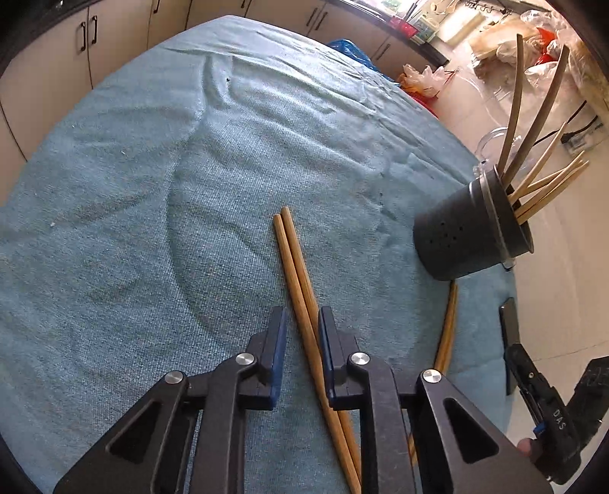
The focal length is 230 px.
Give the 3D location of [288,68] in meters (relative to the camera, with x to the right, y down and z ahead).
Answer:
(-0.018, -0.230, 0.223)

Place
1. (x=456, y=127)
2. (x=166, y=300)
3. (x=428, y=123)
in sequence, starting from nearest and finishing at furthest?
(x=166, y=300)
(x=428, y=123)
(x=456, y=127)

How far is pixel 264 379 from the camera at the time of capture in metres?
0.072

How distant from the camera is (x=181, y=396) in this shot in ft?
0.186

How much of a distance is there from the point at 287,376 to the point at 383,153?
0.758ft

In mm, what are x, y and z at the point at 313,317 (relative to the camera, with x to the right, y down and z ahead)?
(6, 37, 131)

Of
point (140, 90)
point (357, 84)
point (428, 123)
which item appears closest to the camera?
point (140, 90)

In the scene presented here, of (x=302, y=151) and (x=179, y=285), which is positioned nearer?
(x=179, y=285)

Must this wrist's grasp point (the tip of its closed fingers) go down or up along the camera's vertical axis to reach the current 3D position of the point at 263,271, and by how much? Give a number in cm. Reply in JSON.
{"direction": "up", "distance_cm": 2.5}

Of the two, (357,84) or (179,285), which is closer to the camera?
(179,285)

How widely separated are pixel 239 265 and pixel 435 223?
0.537 ft

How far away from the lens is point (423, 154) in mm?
278

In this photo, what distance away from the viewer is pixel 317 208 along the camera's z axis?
0.164 meters

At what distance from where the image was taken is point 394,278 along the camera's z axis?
0.175m

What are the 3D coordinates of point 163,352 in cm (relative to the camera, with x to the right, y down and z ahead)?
(-7.1, 5.0, 9.5)

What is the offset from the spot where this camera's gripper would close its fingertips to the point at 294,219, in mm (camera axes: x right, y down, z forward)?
(-6, -57, 23)

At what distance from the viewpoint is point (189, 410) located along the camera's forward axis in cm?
6.0

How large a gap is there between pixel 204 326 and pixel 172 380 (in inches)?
1.91

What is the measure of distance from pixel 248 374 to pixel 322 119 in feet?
0.729

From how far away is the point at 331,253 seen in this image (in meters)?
0.157

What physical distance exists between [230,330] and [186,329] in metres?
0.023

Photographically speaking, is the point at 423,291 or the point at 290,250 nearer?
the point at 290,250

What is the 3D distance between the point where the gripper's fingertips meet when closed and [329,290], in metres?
0.026

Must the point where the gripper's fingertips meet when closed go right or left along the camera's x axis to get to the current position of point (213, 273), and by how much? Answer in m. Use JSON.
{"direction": "left", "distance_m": 0.048}

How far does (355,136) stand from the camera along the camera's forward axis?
0.218 m

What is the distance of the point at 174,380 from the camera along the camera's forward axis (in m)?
0.062

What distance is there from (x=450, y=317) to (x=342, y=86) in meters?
0.310
